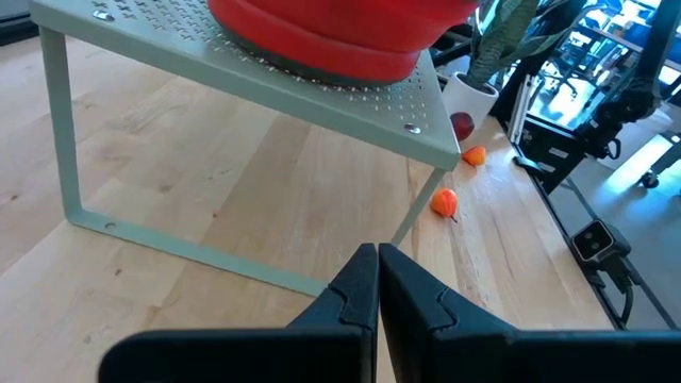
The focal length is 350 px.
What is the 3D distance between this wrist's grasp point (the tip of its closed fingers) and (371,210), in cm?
27.2

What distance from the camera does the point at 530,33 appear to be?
2.032 ft

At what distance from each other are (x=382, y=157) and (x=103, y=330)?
1.180 ft

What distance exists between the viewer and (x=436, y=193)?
1.371 ft

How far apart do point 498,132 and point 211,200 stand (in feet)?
1.996

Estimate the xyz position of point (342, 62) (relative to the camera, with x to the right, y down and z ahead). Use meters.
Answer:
(-0.001, -0.069, 0.178)

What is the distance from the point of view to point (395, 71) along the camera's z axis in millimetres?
194

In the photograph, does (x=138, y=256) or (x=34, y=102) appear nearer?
(x=138, y=256)

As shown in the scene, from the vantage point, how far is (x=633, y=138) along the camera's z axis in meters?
3.438

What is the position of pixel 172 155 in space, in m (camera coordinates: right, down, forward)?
(-0.168, -0.039, 0.339)

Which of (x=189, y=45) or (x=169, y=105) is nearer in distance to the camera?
(x=189, y=45)

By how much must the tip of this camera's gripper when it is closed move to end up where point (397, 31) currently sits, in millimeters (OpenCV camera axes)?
(16, -98, 56)

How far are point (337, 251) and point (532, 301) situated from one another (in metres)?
0.210

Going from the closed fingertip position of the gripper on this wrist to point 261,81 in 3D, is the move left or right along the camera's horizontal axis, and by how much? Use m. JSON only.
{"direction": "left", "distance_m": 0.052}

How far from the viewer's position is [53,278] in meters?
0.218

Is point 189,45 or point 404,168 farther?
point 404,168

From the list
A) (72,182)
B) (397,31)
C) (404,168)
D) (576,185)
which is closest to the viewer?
(397,31)

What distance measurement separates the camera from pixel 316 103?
180 millimetres

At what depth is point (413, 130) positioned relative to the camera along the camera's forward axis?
0.192 m

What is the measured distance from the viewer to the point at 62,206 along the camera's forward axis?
257 mm

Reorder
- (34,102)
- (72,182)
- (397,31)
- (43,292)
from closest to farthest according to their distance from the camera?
(397,31), (43,292), (72,182), (34,102)

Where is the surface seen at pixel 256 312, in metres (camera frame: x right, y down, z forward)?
(-0.062, 0.084, 0.247)

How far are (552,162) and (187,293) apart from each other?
857 millimetres

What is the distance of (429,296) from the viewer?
7.0cm

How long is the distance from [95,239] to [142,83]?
9.71 inches

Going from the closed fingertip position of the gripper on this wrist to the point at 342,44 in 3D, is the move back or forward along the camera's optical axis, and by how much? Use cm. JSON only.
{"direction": "forward", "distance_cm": 6.1}

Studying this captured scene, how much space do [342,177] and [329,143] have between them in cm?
7.0
